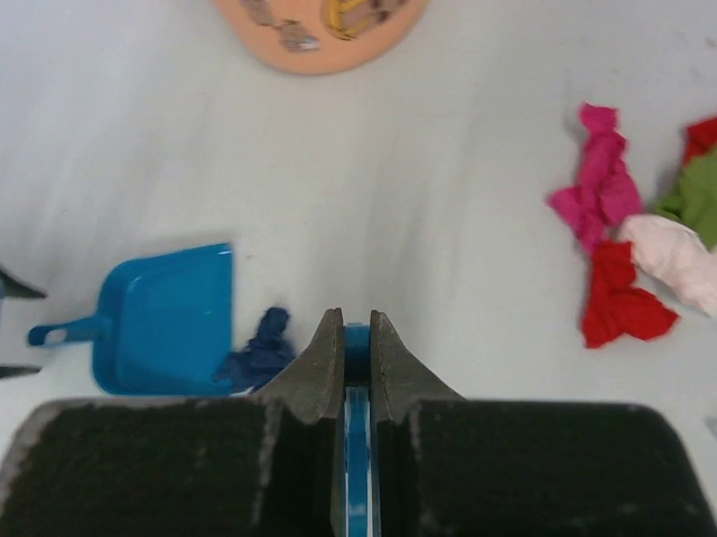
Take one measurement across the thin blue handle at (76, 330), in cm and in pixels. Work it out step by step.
Real size ~ 6.8 cm
Endpoints: (28, 339), (109, 325)
Size in the image = sqrt((109 - 28)**2 + (339 - 325)**2) = 82 px
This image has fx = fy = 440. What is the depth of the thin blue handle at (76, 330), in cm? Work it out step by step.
Distance from the camera = focal length * real size / size in the image = 440 * 6.8 / 82 = 36.5 cm
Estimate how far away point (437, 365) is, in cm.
31.0
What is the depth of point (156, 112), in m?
0.441
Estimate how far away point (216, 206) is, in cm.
39.0
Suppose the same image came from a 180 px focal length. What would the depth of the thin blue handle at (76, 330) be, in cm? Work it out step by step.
Distance from the camera = focal length * real size / size in the image = 180 * 6.8 / 82 = 14.9 cm
